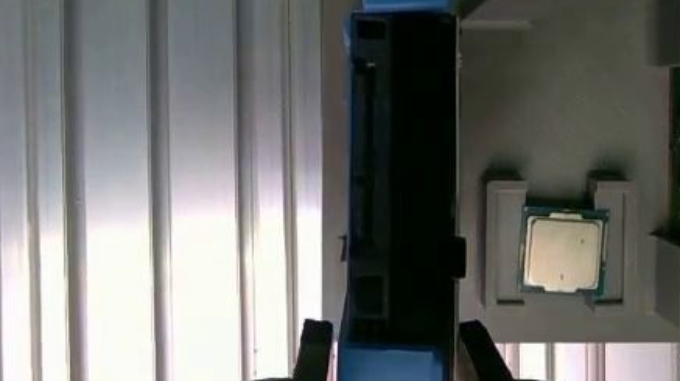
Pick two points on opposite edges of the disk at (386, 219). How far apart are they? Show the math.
True size ≈ 2.2 cm
Opposite edges: (347, 218), (455, 222)
Size in the image = √((455 − 347)² + (222 − 218)²) = 108 px
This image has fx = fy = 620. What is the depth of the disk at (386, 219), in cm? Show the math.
Depth = focal length × true size ÷ size in the image = 620 × 2.2 ÷ 108 = 12.6 cm
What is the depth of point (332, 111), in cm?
27.9
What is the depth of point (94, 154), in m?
0.284
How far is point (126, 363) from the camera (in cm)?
28.5
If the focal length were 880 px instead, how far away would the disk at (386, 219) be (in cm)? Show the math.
Depth = focal length × true size ÷ size in the image = 880 × 2.2 ÷ 108 = 17.9 cm
